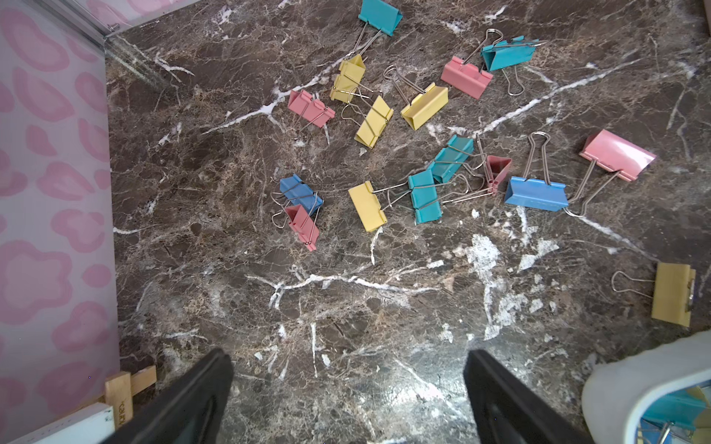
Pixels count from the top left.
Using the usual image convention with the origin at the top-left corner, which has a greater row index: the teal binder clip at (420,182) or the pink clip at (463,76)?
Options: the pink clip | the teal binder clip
the teal binder clip
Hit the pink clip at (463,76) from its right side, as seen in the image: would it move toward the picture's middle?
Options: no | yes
yes
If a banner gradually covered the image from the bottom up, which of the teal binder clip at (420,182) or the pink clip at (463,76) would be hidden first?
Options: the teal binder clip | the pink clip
the teal binder clip
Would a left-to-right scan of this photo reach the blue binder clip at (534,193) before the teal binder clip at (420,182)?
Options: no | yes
no
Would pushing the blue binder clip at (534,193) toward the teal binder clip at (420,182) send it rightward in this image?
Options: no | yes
no
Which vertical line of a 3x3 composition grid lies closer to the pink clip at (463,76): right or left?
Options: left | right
right
